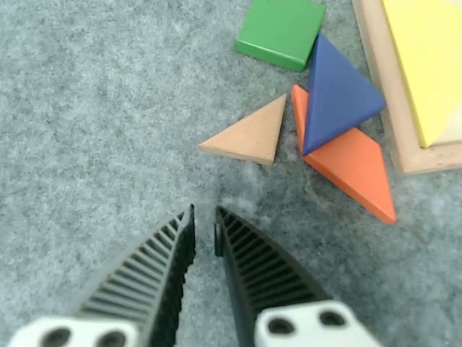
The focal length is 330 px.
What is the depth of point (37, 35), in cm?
17.8
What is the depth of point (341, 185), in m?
0.14
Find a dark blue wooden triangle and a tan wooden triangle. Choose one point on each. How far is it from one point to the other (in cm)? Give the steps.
Dark blue wooden triangle: at (335, 95), depth ≈ 14.6 cm
Tan wooden triangle: at (249, 135), depth ≈ 14.7 cm
Offset in the image plane ≈ 4.2 cm
Depth offset = 14.7 - 14.6 = 0.1 cm
Distance = sqrt(offset in the image plane^2 + depth offset^2) = sqrt(4.2^2 + 0.1^2) = 4.2 cm
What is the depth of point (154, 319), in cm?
7.8
